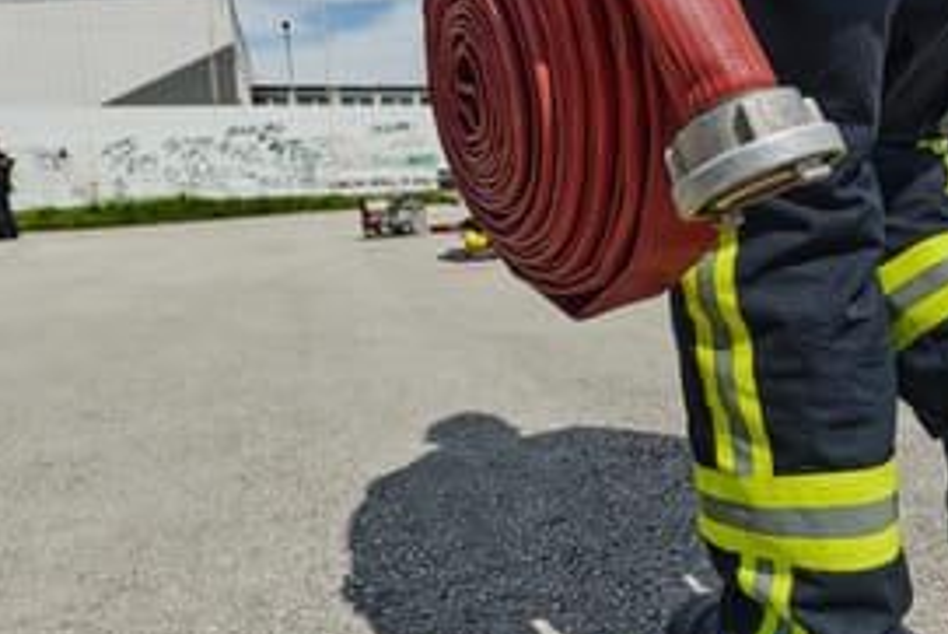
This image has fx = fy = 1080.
Input: Order the firefighter trousers @ (872, 271) and the metal hose coupling @ (750, 152) by distance to the camera: which is closest?
(A) the firefighter trousers (B) the metal hose coupling
Output: (B) the metal hose coupling
Input: Calculate the distance from the rolled fire hose @ (592, 47) to the metal hose coupling @ (750, 152).
(A) 10 centimeters (B) 20 centimeters
Output: (B) 20 centimeters
Input: How far back from the lens is the rolled fire hose @ (592, 47)?
(A) 86 centimeters (B) 53 centimeters
Output: (A) 86 centimeters
Input: How far is the yellow reflective stripe on trousers @ (743, 464) located from the firefighter trousers @ (872, 271)?
(A) 21 centimeters (B) 32 centimeters
Output: (A) 21 centimeters
Input: How far does the yellow reflective stripe on trousers @ (743, 464) lie from the point of view of this shot?
(A) 97 centimeters (B) 62 centimeters (C) 40 centimeters (D) 25 centimeters
Output: (A) 97 centimeters
